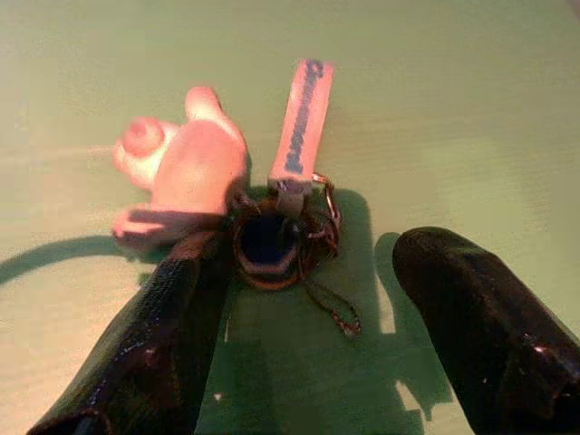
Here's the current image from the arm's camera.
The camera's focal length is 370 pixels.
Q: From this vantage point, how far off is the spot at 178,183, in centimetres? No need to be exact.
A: Its depth is about 10 centimetres.
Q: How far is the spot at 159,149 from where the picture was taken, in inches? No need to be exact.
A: It's about 4 inches away.
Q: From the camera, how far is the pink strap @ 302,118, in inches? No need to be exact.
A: Depth: 5 inches.
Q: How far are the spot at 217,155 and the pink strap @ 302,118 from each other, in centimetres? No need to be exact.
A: They're about 3 centimetres apart.
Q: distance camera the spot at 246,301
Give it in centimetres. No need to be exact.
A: 11 centimetres or so.
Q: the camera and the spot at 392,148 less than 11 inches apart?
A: Yes
